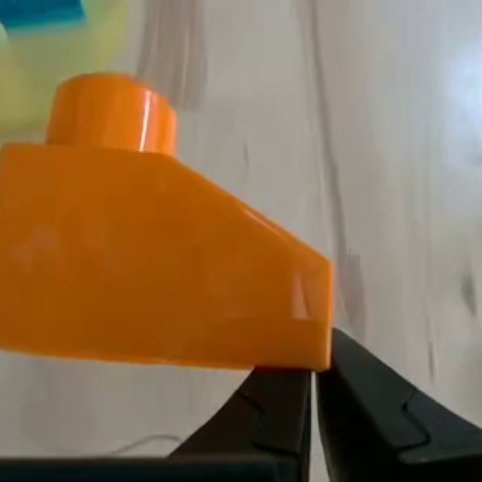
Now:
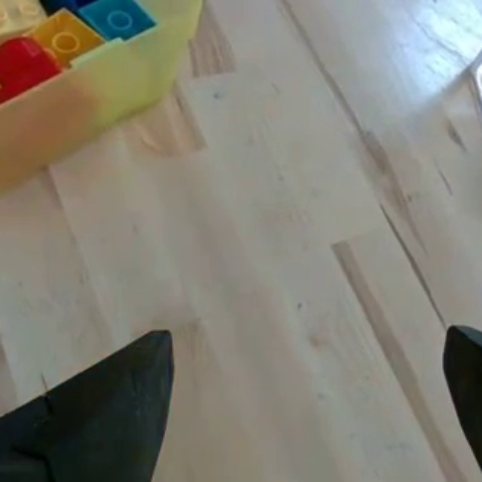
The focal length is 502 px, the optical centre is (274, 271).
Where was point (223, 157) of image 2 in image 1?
hidden
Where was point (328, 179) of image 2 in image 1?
hidden
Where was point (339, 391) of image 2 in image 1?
out of view
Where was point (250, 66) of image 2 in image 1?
[224, 108]
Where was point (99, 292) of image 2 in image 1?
out of view
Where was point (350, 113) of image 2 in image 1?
[338, 221]
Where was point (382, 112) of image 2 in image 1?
[384, 232]
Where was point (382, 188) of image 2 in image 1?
hidden
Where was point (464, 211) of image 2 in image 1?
hidden
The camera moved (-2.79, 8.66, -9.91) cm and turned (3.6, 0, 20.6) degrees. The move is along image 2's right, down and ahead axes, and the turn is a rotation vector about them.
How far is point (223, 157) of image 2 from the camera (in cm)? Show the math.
In image 1: hidden, so can't triangulate
Depth by eye ~ 29.3 cm
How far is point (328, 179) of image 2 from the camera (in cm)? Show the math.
In image 1: hidden, so can't triangulate
Depth by eye ~ 30.7 cm
